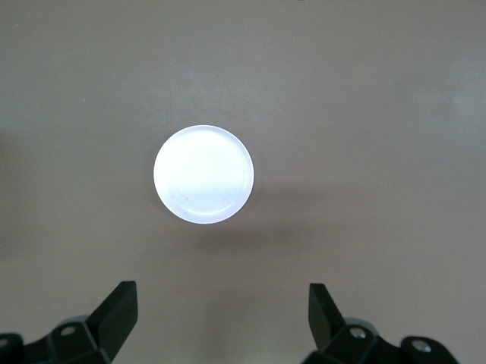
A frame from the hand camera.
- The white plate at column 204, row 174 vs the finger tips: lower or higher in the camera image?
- Higher
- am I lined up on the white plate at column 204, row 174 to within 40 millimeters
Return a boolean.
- False
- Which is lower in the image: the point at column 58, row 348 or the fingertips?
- The point at column 58, row 348
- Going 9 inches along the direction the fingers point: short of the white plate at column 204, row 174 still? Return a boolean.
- True
